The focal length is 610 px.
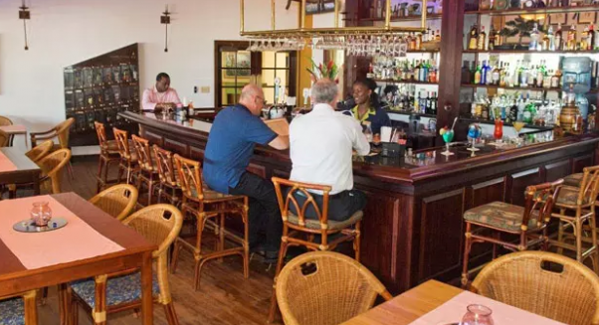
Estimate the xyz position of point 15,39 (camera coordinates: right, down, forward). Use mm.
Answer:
(-4412, -1916, 9426)

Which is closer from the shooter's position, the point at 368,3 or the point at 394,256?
the point at 394,256

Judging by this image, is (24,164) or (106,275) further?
(24,164)

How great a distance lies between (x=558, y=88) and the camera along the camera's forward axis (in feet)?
21.8

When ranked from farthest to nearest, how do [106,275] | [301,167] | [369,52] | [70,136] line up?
[70,136] → [369,52] → [301,167] → [106,275]

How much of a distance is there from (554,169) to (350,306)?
3.76 meters

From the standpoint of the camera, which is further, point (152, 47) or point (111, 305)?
point (152, 47)

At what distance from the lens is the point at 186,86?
10848 mm

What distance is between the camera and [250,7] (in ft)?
36.6

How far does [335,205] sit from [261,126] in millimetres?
943

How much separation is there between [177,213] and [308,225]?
1.01 m

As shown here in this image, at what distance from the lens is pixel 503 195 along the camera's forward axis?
491cm

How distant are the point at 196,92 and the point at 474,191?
23.9 feet

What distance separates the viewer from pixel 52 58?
976 centimetres

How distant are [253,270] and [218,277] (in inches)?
12.1

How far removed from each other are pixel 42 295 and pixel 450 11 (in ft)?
17.8

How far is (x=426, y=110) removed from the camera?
812 centimetres

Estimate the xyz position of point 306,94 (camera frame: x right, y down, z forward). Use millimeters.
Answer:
(88, -797, 7152)

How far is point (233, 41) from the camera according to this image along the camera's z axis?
436 inches

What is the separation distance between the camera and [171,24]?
10.6 m

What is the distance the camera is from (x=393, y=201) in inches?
163

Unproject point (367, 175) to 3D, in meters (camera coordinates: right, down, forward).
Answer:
(0.46, 0.09, 4.13)

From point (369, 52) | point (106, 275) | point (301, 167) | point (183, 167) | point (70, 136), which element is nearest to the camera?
point (106, 275)
